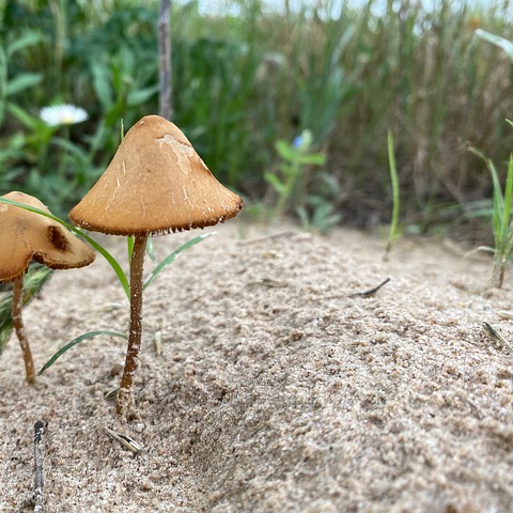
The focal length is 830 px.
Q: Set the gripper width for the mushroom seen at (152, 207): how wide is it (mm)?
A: 25 mm.
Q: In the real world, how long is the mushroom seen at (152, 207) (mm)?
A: 49 mm.
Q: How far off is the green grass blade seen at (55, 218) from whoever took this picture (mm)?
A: 148 mm.
